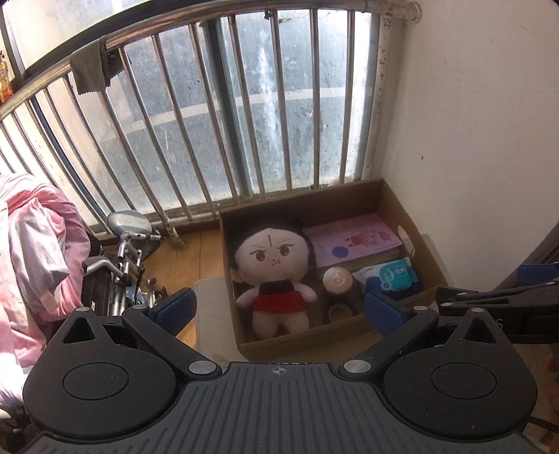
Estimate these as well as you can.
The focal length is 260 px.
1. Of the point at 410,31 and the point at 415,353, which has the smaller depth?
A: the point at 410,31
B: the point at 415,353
B
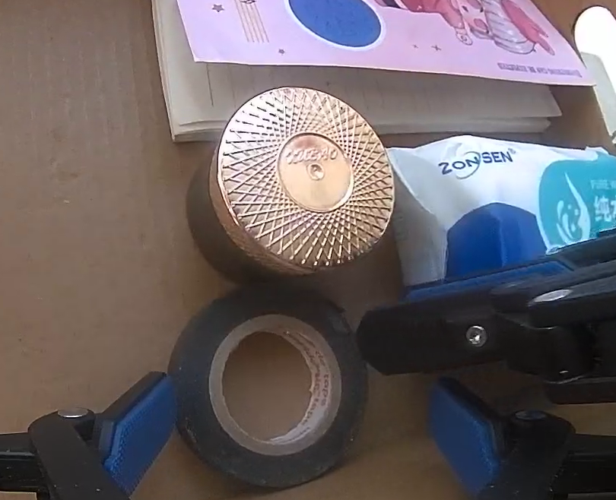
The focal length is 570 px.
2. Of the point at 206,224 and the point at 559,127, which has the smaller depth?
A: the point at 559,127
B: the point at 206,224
B
